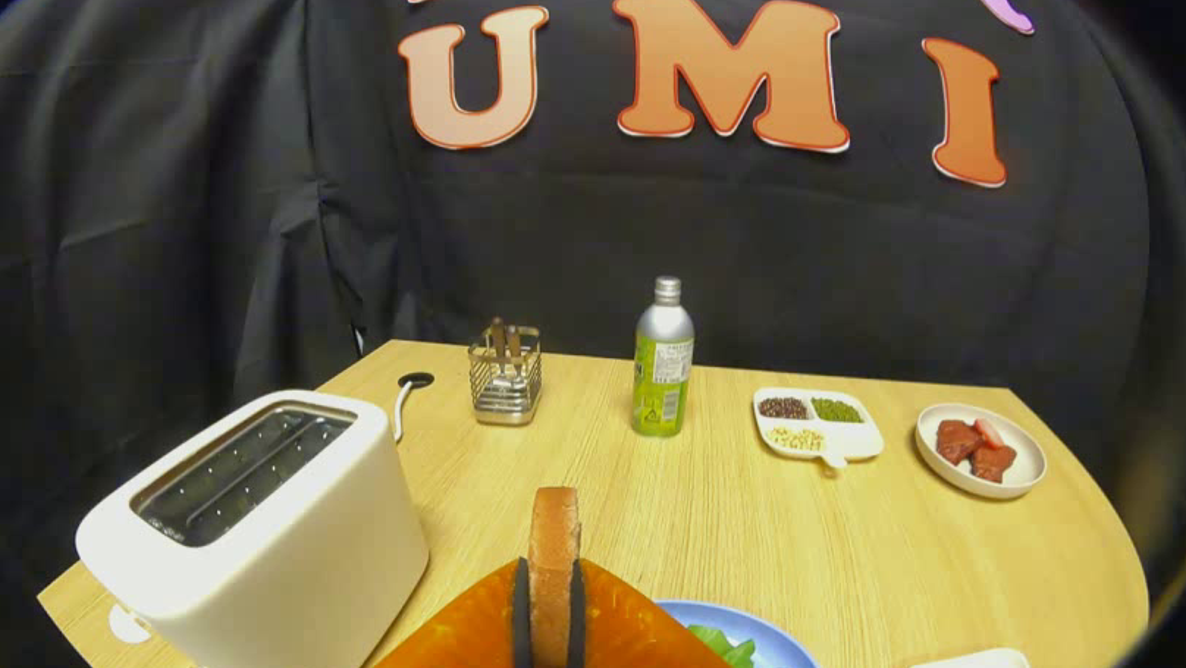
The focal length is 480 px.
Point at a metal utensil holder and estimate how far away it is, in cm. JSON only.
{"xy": [505, 376], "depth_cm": 60.1}
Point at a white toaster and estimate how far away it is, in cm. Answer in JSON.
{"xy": [260, 543], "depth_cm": 17.4}
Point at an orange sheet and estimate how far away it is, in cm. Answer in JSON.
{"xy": [467, 645], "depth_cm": 9.0}
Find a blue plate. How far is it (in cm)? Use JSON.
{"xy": [791, 659], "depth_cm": 22.1}
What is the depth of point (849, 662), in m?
0.230
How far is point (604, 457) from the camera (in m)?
0.528
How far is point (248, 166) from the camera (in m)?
0.747
